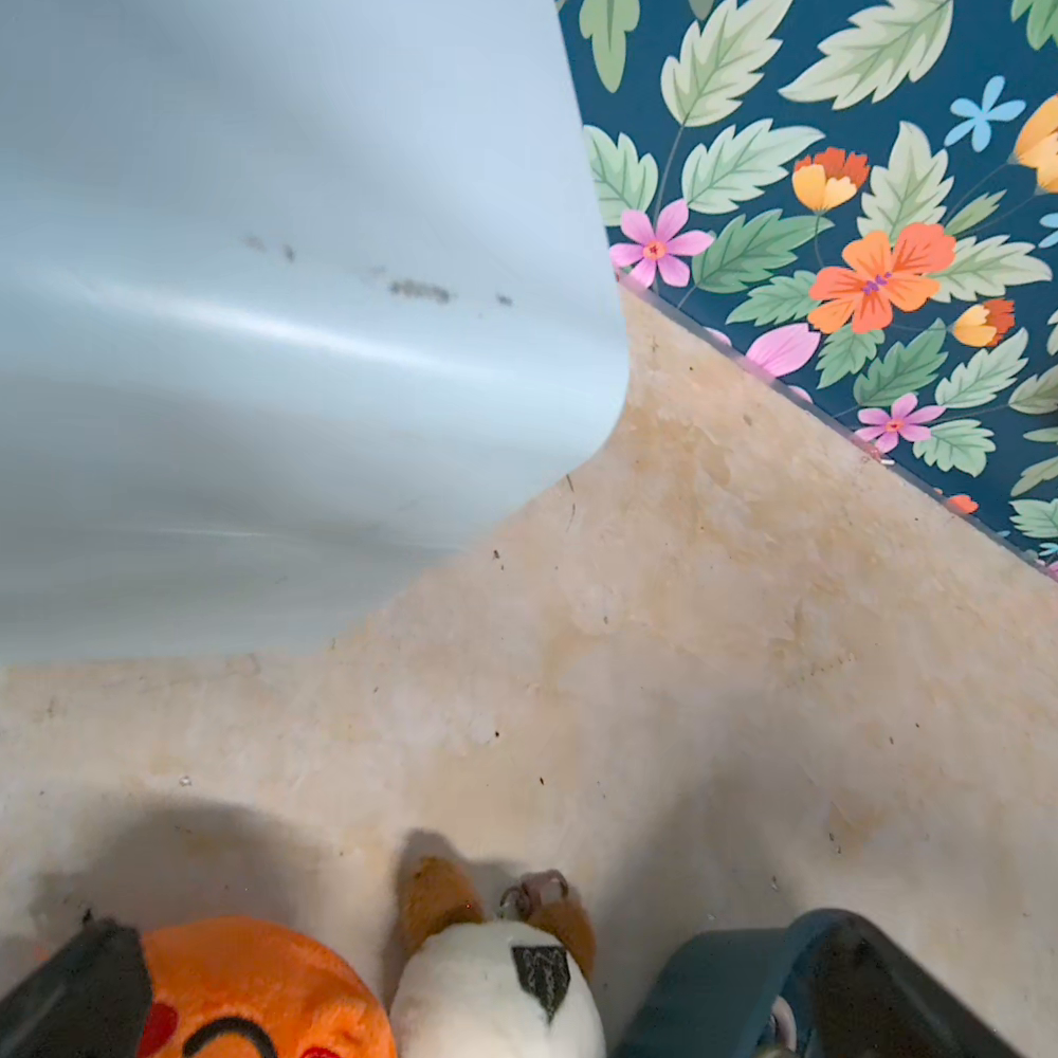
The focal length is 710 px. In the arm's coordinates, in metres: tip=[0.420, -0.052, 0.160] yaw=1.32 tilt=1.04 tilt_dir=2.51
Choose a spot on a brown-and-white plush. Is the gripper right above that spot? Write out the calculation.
Brown-and-white plush: at (493, 1010)
Going straight down, the gripper lands at: (267, 941)
Offset right in the image ≈ 0.069 m
Offset up in the image ≈ -0.017 m
Image right, in the arm's axes = (cos(yaw), sin(yaw)) = (cos(1.32), sin(1.32)) = (0.248, 0.969)
Image up, in the arm's axes = (-sin(yaw), cos(yaw)) = (-0.969, 0.248)
Move = offset right × image right + offset up × image up = 0.069 × (0.248, 0.969) + (-0.017) × (-0.969, 0.248) = (0.034, 0.063) m
Target = tip + move = (0.420, -0.052) + (0.034, 0.063) = (0.454, 0.011) m
Length of the move = √(0.034² + 0.063²) = 0.072 m
Lined up (within 0.02 m)? 0.072 ≥ 0.02, so no
